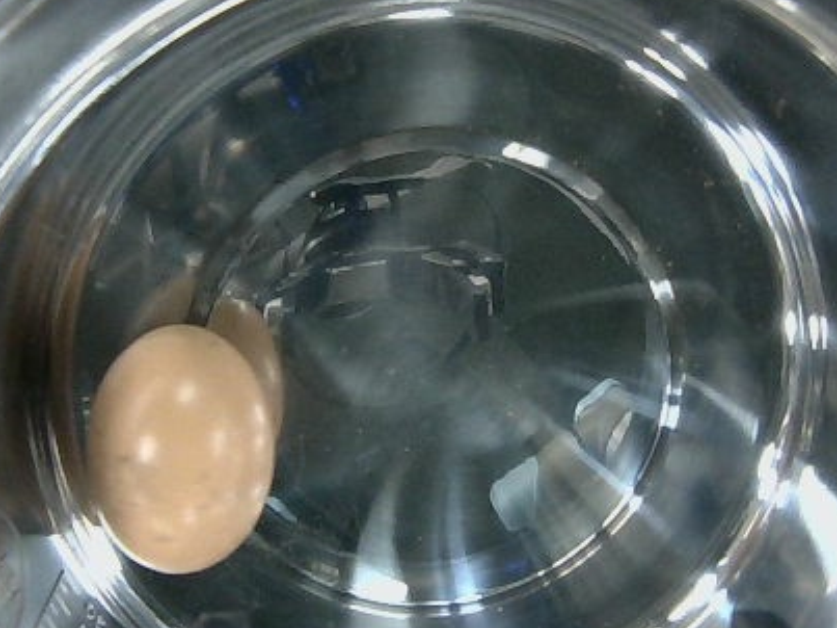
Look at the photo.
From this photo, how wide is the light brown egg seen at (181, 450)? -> 1.8 in
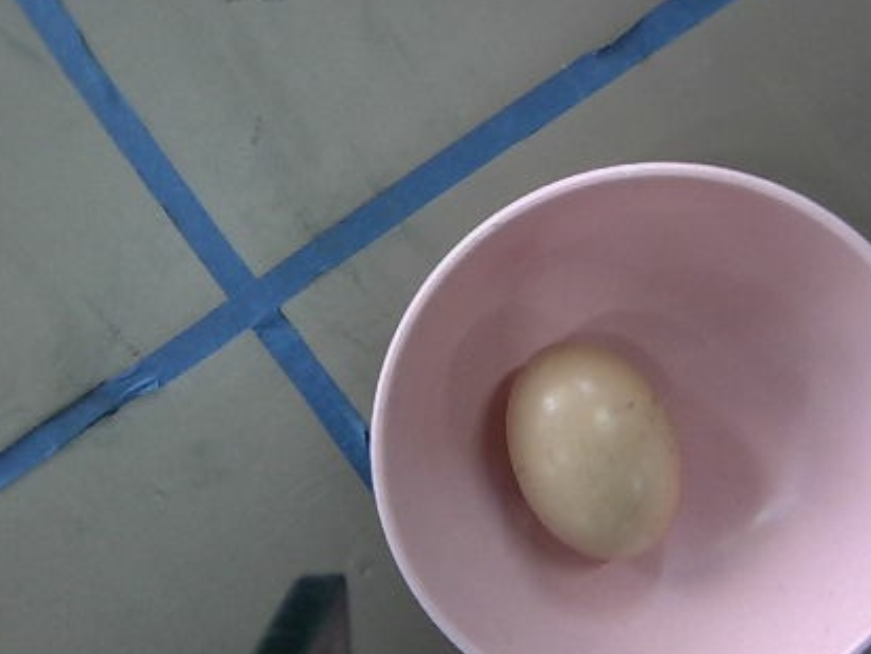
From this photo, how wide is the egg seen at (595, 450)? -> 1.8 in
